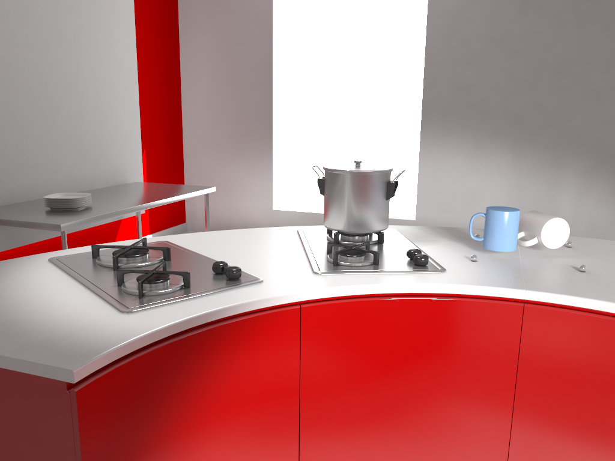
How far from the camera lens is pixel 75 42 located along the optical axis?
3.60 metres

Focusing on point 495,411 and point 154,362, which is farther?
point 495,411

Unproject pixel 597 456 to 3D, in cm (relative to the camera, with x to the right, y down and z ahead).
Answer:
(58, 45, 106)

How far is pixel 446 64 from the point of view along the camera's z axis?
14.7ft

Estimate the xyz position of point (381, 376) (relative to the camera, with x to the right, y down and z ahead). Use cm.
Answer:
(16, 31, 114)

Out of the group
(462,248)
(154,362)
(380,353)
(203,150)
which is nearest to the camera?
(154,362)

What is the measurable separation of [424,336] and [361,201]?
1.32 ft

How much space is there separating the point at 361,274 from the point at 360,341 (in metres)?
0.14

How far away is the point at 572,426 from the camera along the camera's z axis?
1.08 m

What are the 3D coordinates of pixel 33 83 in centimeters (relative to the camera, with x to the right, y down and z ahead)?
(-169, -91, 330)

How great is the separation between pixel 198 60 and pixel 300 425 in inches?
187

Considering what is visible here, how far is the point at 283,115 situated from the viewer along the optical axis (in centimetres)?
533

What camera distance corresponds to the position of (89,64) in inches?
147

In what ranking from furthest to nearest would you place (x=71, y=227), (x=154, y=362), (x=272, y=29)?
1. (x=272, y=29)
2. (x=71, y=227)
3. (x=154, y=362)

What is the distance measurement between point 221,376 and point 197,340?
98mm

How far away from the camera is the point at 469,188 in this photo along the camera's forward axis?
4624 millimetres

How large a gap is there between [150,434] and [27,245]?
3.33 m

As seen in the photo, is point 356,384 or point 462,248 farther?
point 462,248

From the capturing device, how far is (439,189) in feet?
15.5

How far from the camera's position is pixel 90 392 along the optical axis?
0.75 meters

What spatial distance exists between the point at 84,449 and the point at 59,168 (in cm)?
319

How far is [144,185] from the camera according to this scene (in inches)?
158

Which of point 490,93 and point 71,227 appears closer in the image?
point 71,227
